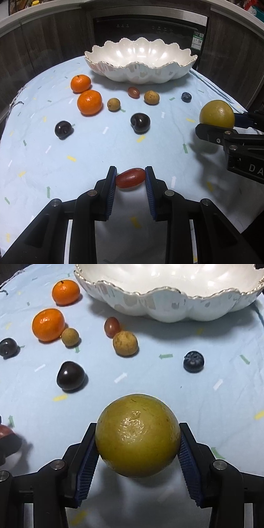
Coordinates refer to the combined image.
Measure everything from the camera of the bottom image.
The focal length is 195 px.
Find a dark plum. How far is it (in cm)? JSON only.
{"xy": [69, 376], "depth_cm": 17.3}
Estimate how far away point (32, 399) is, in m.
0.180
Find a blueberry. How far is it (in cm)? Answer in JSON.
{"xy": [194, 361], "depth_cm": 18.4}
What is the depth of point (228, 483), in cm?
6.0
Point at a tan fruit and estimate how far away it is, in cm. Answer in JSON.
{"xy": [125, 344], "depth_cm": 19.7}
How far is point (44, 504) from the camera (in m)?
0.050
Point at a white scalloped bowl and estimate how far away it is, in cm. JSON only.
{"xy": [167, 306], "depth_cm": 17.7}
